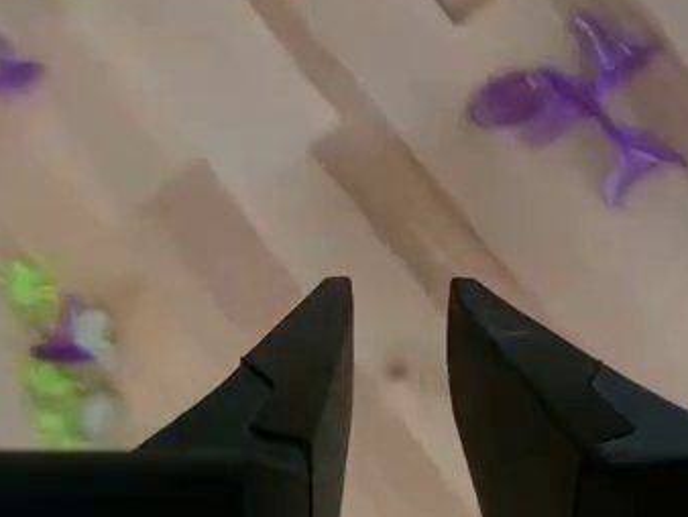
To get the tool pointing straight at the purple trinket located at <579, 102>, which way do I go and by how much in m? Right: 0.054m, up: 0.016m.
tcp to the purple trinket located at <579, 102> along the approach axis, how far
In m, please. 0.090m.
